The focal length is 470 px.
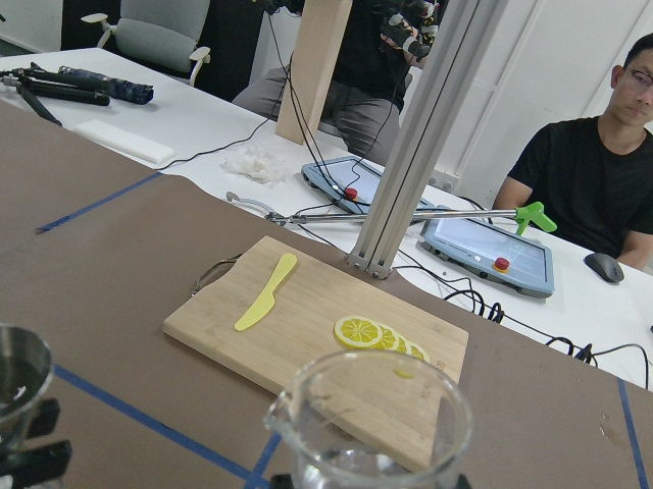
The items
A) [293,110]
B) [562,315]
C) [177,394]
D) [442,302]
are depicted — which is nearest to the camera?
[177,394]

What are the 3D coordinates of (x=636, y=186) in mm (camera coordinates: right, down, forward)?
(928, -169, 1416)

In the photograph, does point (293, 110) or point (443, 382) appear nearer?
point (443, 382)

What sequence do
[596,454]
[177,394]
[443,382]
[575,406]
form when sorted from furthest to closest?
[575,406] > [596,454] > [177,394] > [443,382]

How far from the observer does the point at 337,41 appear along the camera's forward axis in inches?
49.78

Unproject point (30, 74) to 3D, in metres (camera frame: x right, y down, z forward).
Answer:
(-0.714, -0.404, 1.128)

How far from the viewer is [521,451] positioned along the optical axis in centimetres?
53.4

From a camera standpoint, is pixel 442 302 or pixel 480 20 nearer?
pixel 480 20

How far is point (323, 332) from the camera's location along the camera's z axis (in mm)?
579

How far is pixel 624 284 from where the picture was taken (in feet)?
3.908

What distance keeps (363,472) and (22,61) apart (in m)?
1.507

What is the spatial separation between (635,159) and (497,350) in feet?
3.576

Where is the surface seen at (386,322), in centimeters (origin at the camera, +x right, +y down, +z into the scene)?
(7.8, 10.6, 62.6)

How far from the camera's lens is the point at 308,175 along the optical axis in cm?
115.8

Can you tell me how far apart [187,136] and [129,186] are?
49.6 cm

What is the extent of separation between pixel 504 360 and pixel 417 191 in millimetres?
265

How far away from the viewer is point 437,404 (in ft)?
0.594

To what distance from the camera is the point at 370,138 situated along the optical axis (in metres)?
1.536

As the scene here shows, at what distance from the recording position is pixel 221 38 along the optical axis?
2485 mm

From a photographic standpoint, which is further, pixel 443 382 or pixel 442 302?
pixel 442 302

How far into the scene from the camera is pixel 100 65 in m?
1.443

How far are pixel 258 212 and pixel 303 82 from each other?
481mm

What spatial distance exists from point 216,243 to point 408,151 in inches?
12.06
